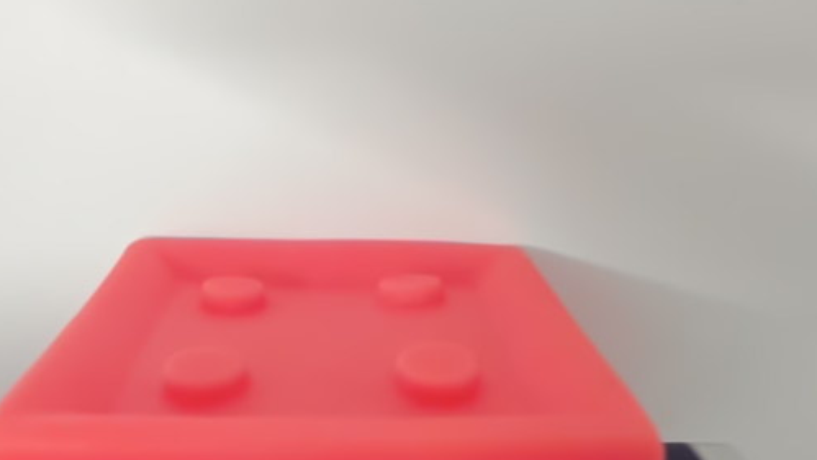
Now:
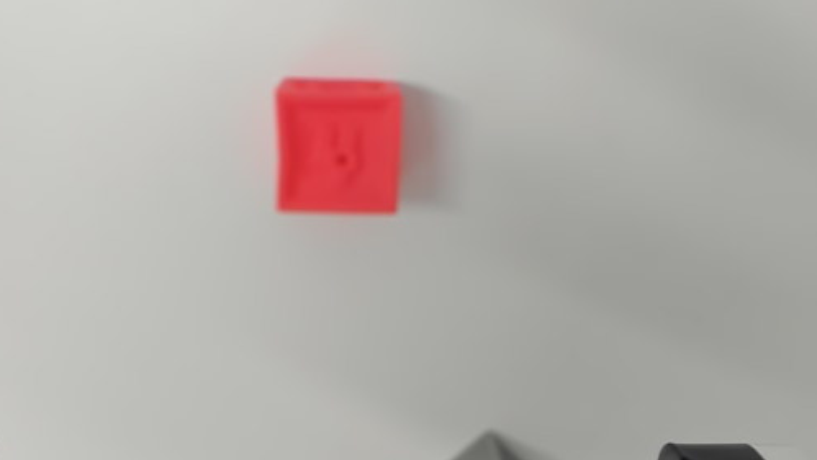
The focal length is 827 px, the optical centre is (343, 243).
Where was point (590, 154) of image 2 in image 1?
out of view
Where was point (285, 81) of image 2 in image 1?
[138, 253]
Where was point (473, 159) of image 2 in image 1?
out of view
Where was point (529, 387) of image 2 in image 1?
out of view
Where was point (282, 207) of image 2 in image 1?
out of view
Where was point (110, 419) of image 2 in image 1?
out of view
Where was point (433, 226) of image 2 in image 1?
out of view
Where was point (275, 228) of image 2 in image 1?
out of view
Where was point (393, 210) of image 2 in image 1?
out of view
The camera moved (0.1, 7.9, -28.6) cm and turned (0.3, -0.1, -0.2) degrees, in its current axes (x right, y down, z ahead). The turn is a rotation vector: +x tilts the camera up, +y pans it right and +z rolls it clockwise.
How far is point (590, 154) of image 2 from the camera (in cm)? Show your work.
Same point in image 1: out of view, so can't triangulate
Estimated depth ≈ 41.0 cm
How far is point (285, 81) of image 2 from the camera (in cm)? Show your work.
Same point in image 1: (138, 253)
Lens distortion: small
With the camera's turn undone = (138, 253) rotated by (-0.3, 0.1, 0.2) degrees = (139, 257)
Shift in y = 257 - 81 = 176 px
Pixels from centre = 257 - 243 = 14 px
Depth = (focal length × move down - pixels from centre × move ahead) / shift = (827 × 7.9 - 14 × (-28.6)) / 176 = (6533.3 - (-400.4)) / 176 = 6933.7 / 176 = 39.4 cm
